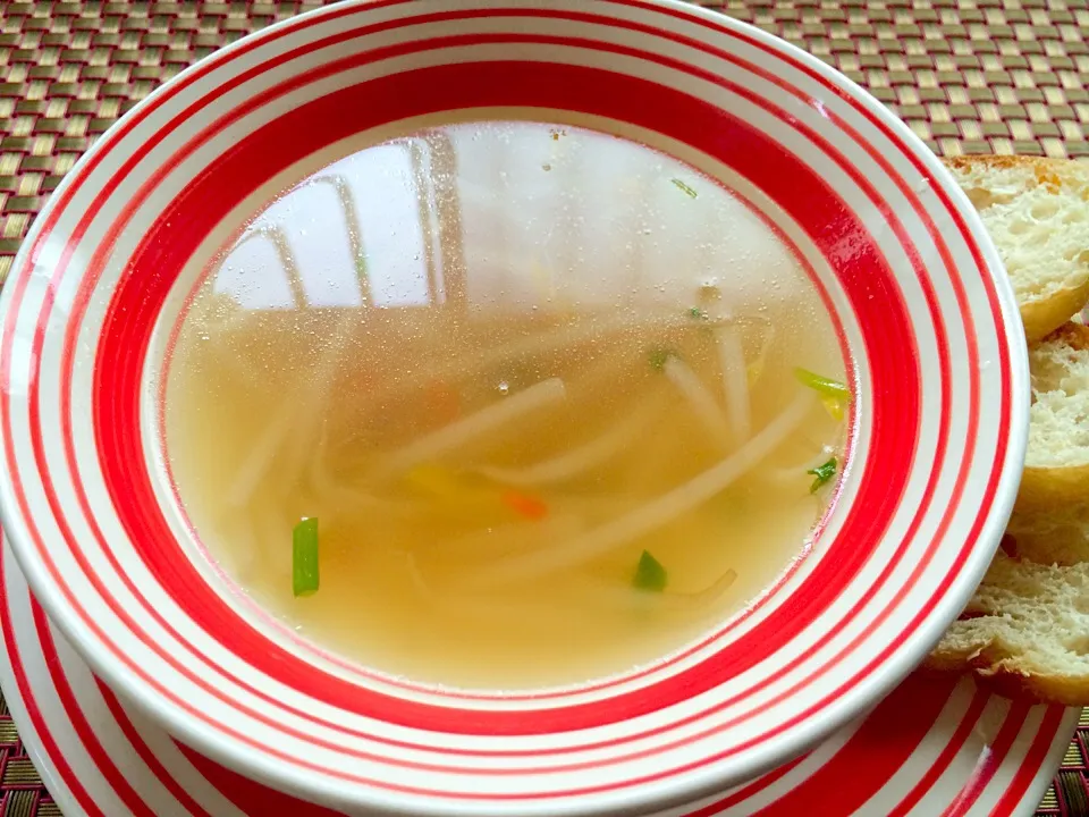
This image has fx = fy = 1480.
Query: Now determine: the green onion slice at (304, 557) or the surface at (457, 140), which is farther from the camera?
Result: the surface at (457, 140)
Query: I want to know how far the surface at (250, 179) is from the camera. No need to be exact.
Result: 37 cm
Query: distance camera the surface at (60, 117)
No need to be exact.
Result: 42 cm
